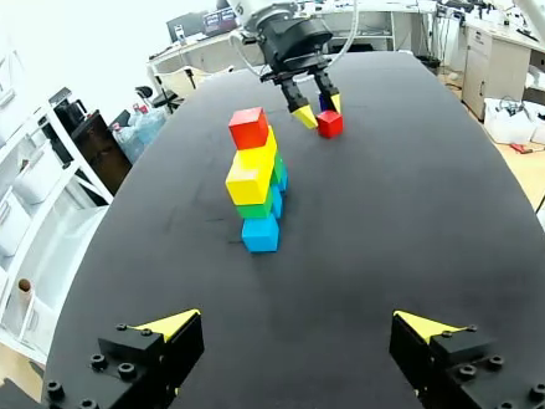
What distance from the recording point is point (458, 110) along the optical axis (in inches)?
15.02

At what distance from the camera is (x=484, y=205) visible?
0.238 metres

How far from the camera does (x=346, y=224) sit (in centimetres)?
27.7

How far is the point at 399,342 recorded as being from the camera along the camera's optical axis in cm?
8.7

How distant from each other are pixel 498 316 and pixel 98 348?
44.0 centimetres

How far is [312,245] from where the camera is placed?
26.9 cm

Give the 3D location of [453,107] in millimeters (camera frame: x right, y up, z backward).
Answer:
(341, 194, -390)

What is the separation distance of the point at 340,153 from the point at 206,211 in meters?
0.204

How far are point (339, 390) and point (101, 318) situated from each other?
0.297 metres

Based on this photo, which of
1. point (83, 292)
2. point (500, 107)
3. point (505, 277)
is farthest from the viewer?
point (500, 107)

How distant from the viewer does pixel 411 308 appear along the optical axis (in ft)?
0.637

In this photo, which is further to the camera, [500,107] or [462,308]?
[500,107]

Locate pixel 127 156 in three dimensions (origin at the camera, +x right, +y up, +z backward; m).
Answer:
(-1.167, 0.398, -1.846)

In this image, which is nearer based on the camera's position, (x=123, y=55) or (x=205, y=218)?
(x=205, y=218)

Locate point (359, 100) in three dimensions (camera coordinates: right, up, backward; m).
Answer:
(0.165, 0.206, -0.464)

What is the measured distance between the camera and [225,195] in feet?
1.180

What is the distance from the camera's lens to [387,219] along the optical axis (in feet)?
0.873

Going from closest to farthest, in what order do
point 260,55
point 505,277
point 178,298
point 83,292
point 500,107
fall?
1. point 505,277
2. point 178,298
3. point 83,292
4. point 500,107
5. point 260,55

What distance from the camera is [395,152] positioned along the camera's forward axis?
338 millimetres

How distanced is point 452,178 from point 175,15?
11.565 ft

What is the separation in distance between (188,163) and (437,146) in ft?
1.352

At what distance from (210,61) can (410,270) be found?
3550 millimetres

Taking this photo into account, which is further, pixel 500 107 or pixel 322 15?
pixel 322 15
